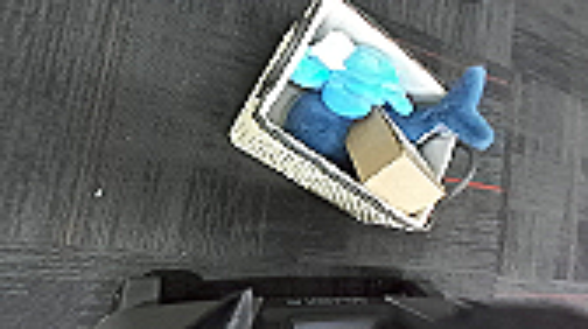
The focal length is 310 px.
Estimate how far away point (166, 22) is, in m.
0.592
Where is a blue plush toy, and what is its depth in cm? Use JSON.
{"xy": [453, 113], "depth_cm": 58.9}
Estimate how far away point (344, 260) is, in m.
0.723
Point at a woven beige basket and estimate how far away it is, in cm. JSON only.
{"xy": [260, 138], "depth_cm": 52.2}
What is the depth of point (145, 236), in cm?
56.5
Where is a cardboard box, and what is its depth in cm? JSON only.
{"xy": [393, 173], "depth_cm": 51.0}
